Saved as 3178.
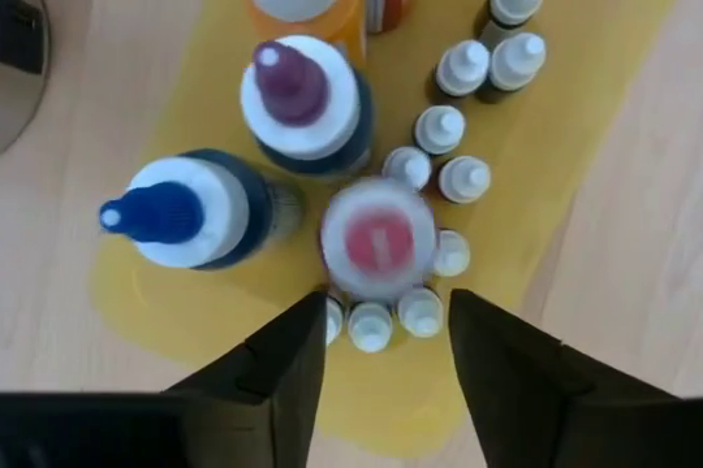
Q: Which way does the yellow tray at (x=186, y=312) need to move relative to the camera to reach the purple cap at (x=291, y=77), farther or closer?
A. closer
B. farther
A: A. closer
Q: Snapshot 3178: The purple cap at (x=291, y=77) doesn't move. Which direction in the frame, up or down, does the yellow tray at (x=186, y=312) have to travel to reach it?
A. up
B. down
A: A. up
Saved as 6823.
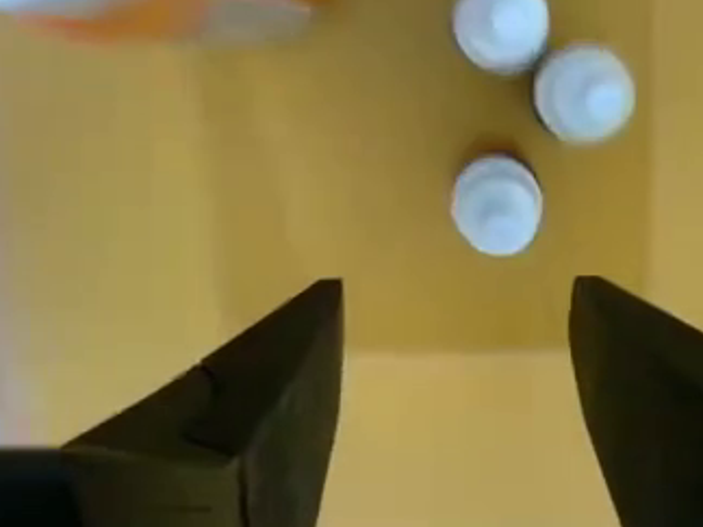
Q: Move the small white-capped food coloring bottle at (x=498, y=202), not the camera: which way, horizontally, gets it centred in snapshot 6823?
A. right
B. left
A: B. left
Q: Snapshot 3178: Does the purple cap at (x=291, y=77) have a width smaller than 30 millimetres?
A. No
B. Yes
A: B. Yes
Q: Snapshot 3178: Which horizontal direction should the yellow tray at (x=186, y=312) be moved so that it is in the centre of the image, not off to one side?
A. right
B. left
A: A. right
